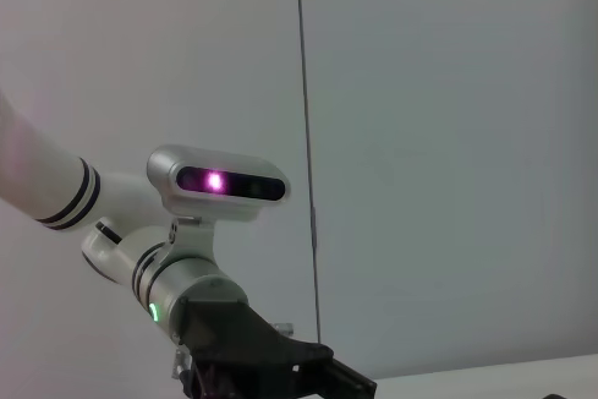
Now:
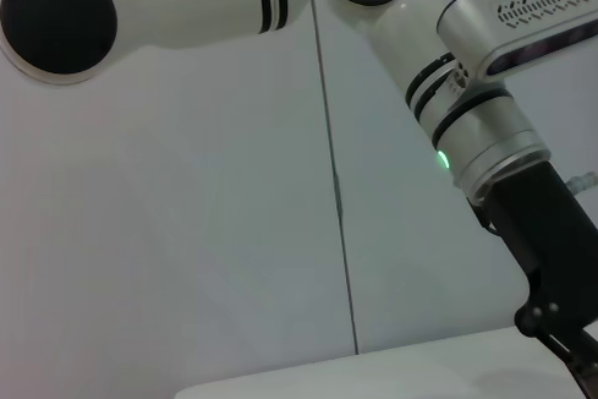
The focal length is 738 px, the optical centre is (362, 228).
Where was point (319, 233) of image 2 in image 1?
[292, 262]
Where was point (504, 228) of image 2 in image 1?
moved
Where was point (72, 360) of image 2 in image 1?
[33, 374]
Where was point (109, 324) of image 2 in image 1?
[73, 341]
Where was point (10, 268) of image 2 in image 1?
out of view
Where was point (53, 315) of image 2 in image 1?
[17, 327]
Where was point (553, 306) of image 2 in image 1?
moved
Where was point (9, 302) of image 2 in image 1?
out of view
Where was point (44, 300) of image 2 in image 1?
[10, 312]
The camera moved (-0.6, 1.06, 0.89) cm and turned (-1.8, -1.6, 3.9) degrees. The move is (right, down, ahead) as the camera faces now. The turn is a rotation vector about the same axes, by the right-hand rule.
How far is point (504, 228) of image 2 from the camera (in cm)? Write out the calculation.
In image 1: it moved, so can't triangulate
Estimated depth ≈ 47.5 cm
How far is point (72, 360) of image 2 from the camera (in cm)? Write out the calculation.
In image 1: (33, 374)
Lens distortion: small
Corrected for the turn = (33, 374) rotated by (1.8, 1.6, -3.9) degrees = (69, 369)
Shift in y = 369 − 360 = 9 px, too small to triangulate
Estimated depth ≈ 76.6 cm
